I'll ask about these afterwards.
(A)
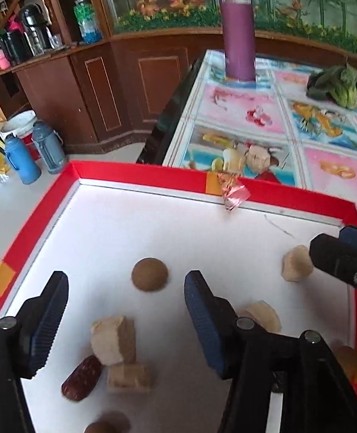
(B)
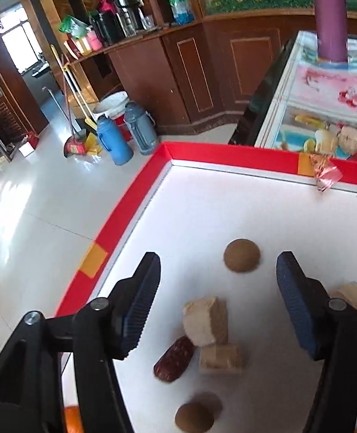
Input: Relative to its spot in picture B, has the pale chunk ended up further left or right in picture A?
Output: Left.
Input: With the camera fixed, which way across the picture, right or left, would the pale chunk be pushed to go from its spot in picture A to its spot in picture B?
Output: Right.
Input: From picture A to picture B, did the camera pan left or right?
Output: Left.
